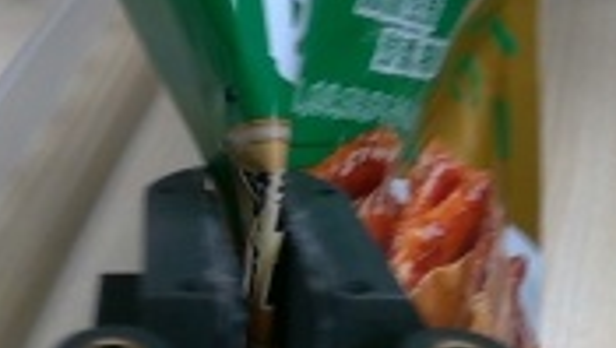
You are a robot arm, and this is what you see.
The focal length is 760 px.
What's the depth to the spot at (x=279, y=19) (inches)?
3.8 inches
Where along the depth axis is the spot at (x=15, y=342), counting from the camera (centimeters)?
18.5 centimeters
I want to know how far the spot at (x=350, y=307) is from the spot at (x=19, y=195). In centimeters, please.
16.1 centimeters
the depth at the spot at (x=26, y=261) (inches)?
7.9 inches
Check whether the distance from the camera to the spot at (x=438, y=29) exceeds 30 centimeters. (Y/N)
N
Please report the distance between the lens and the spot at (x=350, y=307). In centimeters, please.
7.9 centimeters
